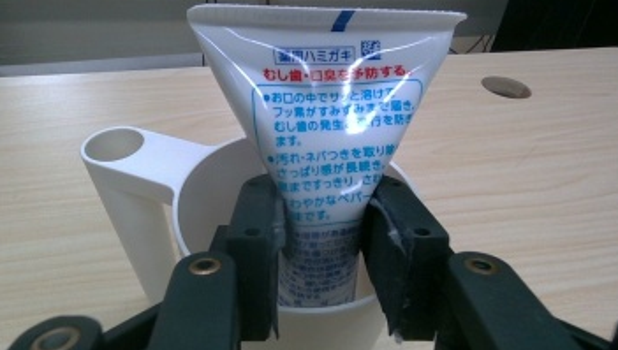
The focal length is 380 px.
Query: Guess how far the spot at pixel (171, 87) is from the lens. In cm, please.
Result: approximately 35.9 centimetres
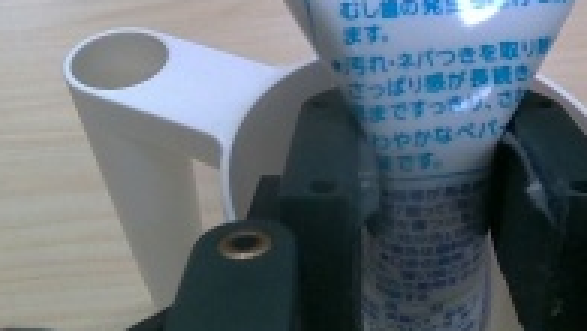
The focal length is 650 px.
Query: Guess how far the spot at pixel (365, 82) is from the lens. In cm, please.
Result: approximately 8.5 centimetres
